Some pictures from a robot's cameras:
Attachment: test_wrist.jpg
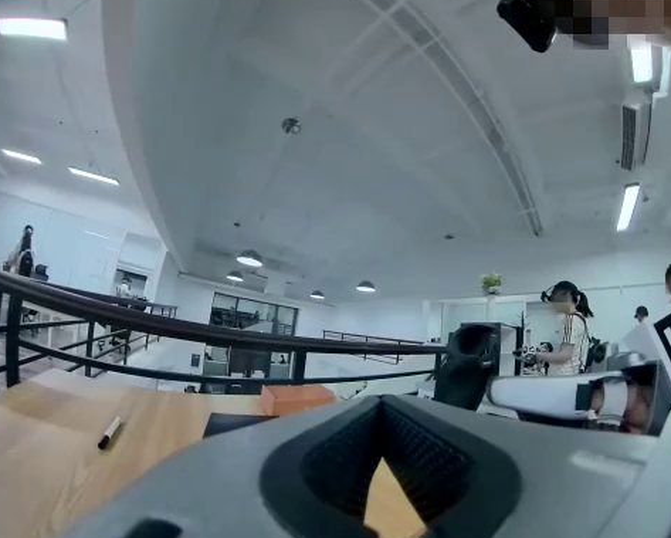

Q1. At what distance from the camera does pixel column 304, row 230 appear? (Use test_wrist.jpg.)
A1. Maybe 17.6 feet.

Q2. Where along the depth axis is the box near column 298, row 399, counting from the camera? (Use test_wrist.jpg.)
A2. Approximately 2.2 feet.

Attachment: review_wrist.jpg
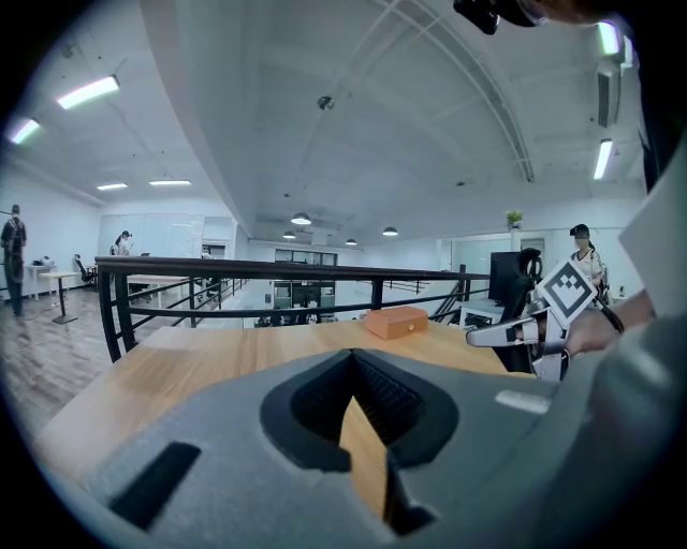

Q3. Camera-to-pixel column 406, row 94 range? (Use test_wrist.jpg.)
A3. About 6.6 feet from the camera.

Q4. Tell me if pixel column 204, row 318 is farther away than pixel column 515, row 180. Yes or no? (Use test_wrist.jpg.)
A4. yes

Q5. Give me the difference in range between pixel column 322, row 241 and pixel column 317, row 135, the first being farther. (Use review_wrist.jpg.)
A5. Pixel column 322, row 241 is 13.8 feet farther back.

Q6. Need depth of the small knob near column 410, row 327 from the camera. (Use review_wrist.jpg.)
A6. Depth: 2.0 feet.

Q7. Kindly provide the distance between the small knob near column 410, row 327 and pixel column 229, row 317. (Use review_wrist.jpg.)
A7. I'd say 2.6 feet.

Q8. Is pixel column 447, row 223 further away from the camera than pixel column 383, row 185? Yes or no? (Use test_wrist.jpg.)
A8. yes

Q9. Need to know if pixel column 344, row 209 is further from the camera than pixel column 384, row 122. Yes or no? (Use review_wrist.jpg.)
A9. yes

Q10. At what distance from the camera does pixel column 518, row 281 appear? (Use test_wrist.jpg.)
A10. Around 11.7 feet.

